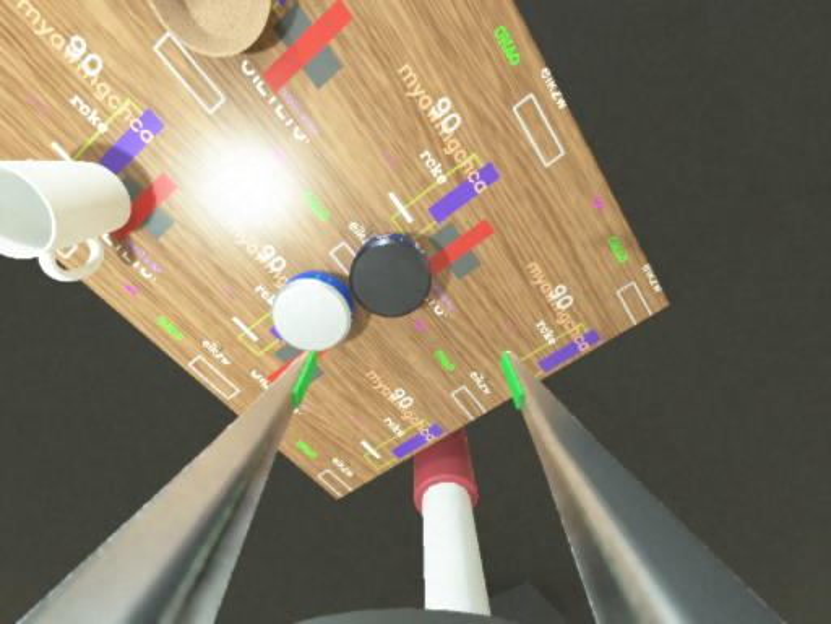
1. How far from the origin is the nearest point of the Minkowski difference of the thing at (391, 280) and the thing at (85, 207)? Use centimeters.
23
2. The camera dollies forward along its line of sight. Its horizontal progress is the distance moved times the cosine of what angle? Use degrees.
67
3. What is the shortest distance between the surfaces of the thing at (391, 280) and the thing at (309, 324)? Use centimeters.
1
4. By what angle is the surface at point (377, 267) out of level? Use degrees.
0
